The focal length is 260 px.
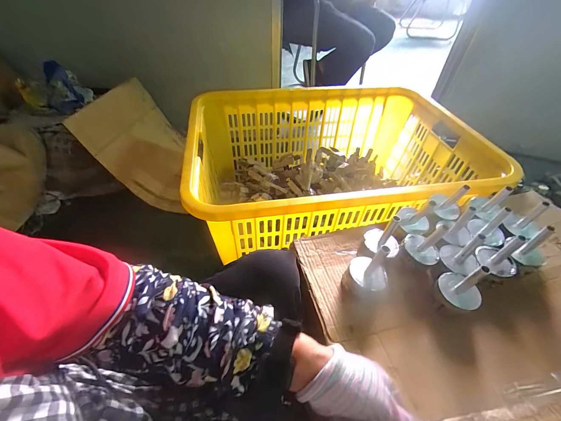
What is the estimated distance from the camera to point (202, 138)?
0.755m

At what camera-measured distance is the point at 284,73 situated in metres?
2.041

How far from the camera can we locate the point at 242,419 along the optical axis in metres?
0.374

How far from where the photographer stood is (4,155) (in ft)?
2.344

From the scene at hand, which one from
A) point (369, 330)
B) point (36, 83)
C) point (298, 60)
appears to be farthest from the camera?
point (298, 60)

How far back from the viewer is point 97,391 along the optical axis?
1.004ft

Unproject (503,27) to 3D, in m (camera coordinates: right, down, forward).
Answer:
(0.960, -0.786, 1.111)

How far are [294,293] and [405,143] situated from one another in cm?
89.6

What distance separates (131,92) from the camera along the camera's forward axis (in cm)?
101.2

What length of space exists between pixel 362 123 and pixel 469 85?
738mm

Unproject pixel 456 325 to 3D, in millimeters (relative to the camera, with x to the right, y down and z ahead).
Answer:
(277, 180, 405)

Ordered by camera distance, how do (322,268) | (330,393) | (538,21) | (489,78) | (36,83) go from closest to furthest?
(330,393)
(322,268)
(36,83)
(538,21)
(489,78)

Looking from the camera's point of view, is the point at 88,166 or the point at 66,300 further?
the point at 88,166

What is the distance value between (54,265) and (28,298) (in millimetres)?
30

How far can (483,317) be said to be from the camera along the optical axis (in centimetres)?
41.2

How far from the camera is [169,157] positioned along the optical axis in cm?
110.3

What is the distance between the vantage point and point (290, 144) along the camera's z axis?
1072 millimetres

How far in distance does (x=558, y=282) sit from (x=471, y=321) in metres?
0.202

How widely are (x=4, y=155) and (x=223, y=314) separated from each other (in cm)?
87.3

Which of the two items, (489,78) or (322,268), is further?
(489,78)

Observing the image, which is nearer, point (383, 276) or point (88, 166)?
point (383, 276)

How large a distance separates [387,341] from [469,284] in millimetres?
151

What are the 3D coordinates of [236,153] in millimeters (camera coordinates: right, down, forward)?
(-176, -227, 1034)
